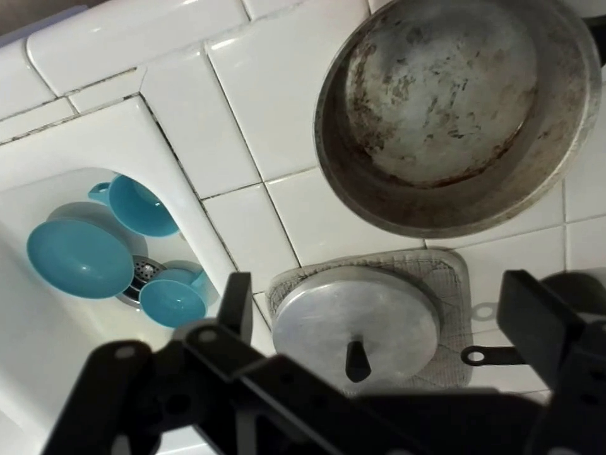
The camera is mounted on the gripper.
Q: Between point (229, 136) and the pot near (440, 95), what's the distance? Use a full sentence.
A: The estimated distance from the pot near (440, 95) to point (229, 136) is 15 cm.
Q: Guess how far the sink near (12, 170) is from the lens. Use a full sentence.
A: The distance between the lens and the sink near (12, 170) is 37 cm.
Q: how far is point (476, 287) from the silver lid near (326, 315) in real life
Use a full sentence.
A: Taking depth into account, the silver lid near (326, 315) and point (476, 287) are 14 cm apart.
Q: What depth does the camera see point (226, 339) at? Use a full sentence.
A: The distance from the camera to point (226, 339) is 11 cm.
